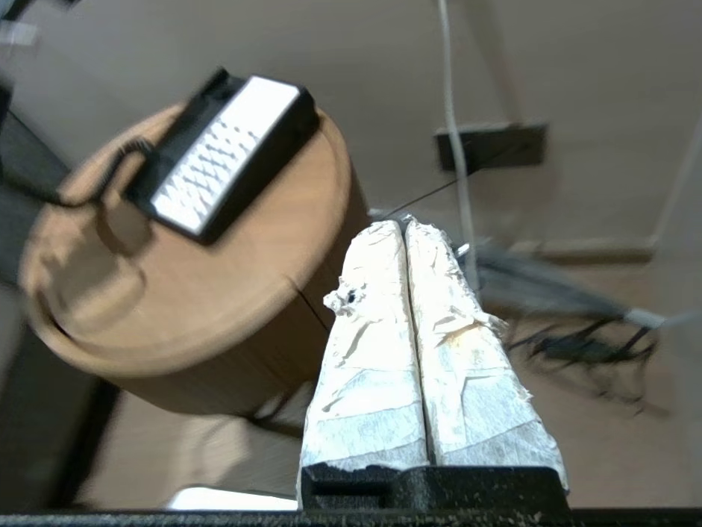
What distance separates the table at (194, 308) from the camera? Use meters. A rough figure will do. 0.49 m
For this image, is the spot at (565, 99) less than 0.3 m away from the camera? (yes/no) no
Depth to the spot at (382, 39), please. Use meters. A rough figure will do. 0.64 m
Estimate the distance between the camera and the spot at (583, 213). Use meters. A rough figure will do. 0.87 m
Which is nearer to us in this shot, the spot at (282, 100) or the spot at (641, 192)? the spot at (282, 100)
